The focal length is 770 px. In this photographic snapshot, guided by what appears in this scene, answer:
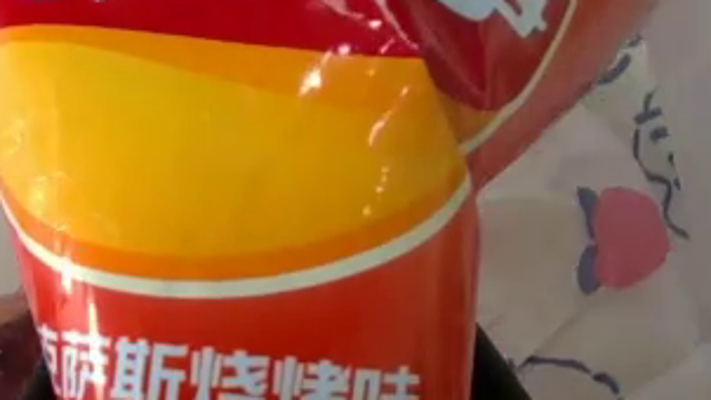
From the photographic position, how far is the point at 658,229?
0.23m

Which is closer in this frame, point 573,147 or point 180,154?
point 180,154

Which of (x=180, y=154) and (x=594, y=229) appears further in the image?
(x=594, y=229)

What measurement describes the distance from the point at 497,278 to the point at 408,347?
17.6 cm

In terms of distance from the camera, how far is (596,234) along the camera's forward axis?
234mm

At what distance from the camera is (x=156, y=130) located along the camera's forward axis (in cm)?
6.0

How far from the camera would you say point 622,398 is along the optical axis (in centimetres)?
21.3

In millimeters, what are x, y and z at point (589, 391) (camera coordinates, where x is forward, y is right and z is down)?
(216, 61, 51)

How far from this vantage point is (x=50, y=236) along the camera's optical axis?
0.06 metres

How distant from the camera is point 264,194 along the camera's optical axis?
0.06 meters

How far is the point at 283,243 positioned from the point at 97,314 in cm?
1.7

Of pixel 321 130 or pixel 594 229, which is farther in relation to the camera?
pixel 594 229

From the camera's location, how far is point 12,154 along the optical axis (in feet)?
0.21

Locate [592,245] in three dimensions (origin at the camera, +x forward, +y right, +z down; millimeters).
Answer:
(234, 65, 14)

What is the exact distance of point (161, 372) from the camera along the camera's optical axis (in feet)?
0.20

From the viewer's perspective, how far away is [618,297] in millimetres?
226

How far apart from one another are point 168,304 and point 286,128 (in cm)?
1.7

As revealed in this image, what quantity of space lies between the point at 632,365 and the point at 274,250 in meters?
0.18

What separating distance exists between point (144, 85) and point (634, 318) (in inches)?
7.46

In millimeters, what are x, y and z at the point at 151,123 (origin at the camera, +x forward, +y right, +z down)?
(60, -16, -6)
